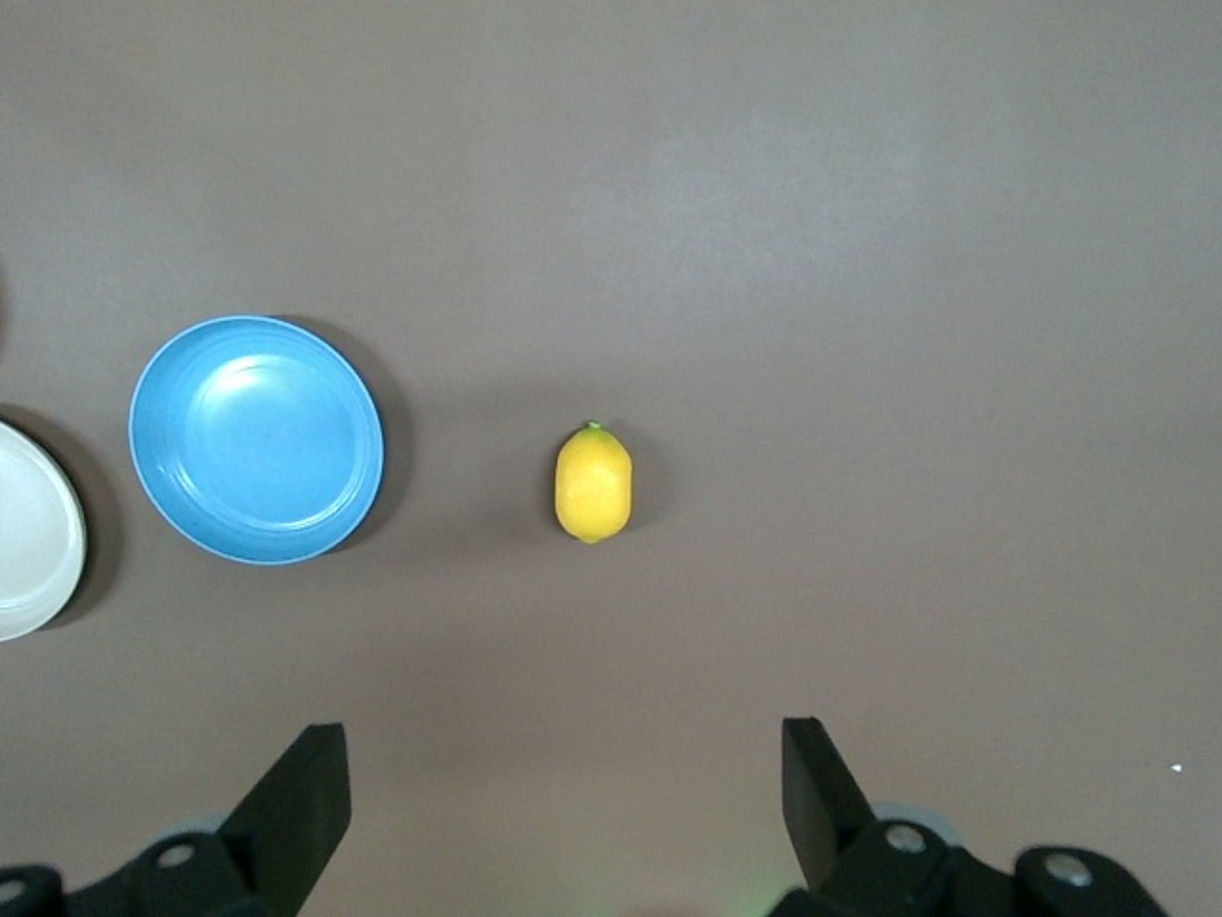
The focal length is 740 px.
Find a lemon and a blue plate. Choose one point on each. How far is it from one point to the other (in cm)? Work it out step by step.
Lemon: at (592, 463), depth ≈ 54.5 cm
Blue plate: at (252, 428), depth ≈ 59.0 cm
Difference in the image plane ≈ 27.6 cm
Depth difference = 59.0 − 54.5 = 4.5 cm
Straight-line distance = √(difference in the image plane² + depth difference²) = √(27.6² + 4.5²) = 28.0 cm
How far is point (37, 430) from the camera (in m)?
0.599
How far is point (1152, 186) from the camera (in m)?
0.547
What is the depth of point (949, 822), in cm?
67.2
